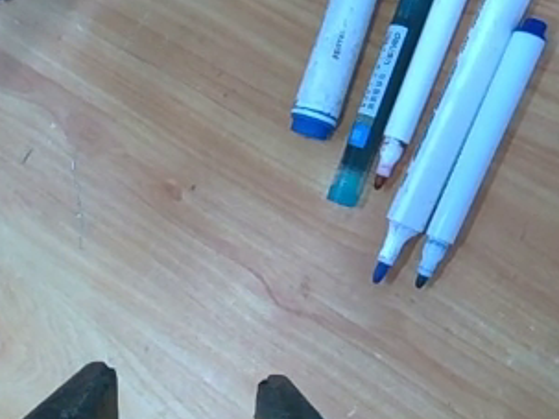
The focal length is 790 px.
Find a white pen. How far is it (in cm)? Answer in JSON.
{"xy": [508, 87], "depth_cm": 23.7}
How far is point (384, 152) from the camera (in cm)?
25.4
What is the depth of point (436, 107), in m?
0.25
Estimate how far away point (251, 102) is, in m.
0.28
